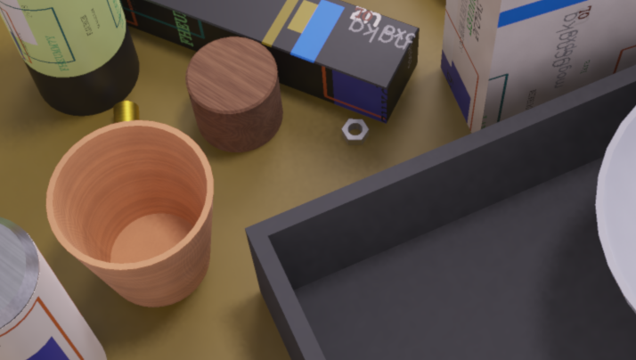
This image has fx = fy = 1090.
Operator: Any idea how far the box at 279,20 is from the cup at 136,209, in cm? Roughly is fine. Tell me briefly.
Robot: 13 cm
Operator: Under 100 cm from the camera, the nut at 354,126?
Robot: Yes
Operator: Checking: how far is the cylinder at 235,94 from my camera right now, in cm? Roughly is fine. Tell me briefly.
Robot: Estimated at 57 cm.
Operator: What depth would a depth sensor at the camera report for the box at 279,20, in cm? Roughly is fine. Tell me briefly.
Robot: Around 60 cm.
